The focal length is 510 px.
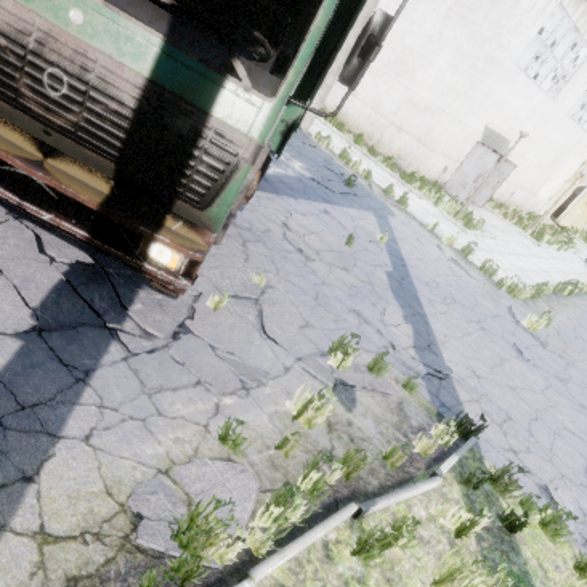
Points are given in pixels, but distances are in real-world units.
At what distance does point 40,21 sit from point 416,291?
883 cm

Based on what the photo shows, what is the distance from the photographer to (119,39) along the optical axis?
11.6 ft

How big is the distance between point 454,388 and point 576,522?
2.29 m

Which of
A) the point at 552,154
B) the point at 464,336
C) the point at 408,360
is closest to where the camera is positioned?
the point at 408,360

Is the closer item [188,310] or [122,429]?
[122,429]

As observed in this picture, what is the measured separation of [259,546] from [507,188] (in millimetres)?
29572

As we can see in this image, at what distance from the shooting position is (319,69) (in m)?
6.22

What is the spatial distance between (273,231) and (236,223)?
2.85 ft

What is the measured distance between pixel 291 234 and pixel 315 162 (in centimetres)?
687

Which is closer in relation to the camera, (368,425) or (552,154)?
(368,425)

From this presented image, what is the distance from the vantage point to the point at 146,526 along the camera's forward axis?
321cm

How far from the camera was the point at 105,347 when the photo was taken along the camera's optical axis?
180 inches

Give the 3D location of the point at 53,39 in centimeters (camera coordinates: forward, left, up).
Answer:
(349, 161, 167)

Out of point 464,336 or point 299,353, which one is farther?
point 464,336

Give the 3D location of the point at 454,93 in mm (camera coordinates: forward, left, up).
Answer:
(21534, -5741, 7173)

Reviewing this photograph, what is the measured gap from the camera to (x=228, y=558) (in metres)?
3.33

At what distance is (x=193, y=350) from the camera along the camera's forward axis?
5.23m

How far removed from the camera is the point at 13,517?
111 inches

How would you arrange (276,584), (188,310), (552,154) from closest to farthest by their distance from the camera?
(276,584) < (188,310) < (552,154)

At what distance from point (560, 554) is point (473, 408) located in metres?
2.35

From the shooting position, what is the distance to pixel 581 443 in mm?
9085

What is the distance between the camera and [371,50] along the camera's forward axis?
4.13 meters

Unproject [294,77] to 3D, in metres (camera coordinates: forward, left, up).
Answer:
(3.77, 0.03, 1.42)
